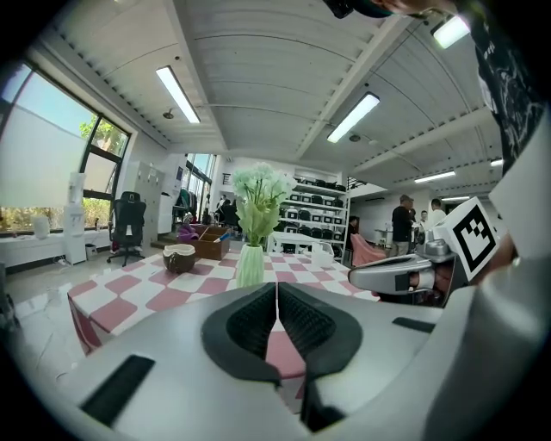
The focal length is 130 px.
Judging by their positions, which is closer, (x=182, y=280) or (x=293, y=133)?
(x=182, y=280)

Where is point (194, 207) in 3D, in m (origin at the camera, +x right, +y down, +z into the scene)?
(-3.198, -0.510, 4.666)

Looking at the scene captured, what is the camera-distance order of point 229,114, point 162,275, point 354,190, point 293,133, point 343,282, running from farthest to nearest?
point 354,190, point 293,133, point 229,114, point 343,282, point 162,275

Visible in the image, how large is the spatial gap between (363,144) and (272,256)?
328.6 cm

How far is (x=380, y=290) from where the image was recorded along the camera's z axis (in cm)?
11.7

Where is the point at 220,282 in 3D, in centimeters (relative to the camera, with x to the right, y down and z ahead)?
(-14.4, 16.6, 31.3)

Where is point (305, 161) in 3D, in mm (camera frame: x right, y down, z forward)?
(853, -1644, 3414)

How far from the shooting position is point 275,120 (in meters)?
2.17

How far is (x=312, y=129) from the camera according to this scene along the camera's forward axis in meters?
2.19

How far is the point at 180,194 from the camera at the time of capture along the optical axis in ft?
13.41

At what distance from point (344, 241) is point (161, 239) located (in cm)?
469.5

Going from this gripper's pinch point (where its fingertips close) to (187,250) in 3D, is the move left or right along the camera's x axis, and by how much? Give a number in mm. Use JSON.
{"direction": "left", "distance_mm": 288}

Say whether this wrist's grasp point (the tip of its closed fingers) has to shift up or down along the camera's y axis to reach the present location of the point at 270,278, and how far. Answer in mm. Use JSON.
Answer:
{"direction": "down", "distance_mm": 126}

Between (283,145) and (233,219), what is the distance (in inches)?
98.01

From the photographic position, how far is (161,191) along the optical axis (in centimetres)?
260.6

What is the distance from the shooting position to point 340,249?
3.15 meters

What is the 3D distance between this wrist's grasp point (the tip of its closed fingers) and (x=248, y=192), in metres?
0.18

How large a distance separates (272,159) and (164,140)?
3.12m

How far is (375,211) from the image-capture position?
191.07 inches

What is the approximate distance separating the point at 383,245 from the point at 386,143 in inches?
167.52

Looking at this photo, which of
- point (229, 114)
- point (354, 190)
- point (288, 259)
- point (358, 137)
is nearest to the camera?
point (288, 259)

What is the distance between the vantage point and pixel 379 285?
0.392 feet

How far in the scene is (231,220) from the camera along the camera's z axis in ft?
12.38

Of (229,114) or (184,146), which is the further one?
(184,146)

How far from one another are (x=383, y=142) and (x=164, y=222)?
5.62 metres

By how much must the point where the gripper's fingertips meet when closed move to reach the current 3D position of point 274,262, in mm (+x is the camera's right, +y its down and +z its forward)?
(-10, 129, 433)
